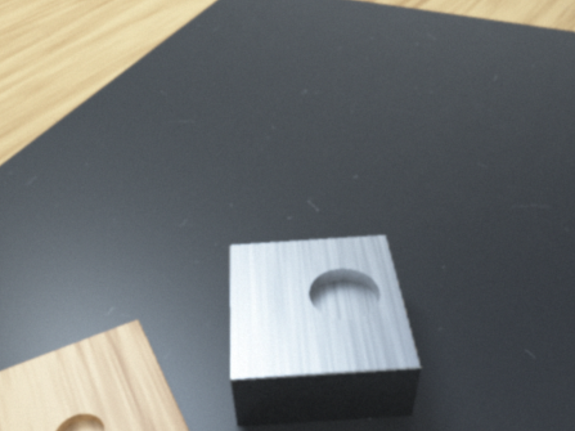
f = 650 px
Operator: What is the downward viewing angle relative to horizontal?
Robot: Approximately 40 deg
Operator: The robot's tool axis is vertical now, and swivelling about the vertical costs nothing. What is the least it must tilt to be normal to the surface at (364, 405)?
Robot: Approximately 90 deg
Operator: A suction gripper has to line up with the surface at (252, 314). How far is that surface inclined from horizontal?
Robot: Approximately 0 deg
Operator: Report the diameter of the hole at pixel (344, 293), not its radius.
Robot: Approximately 1 in
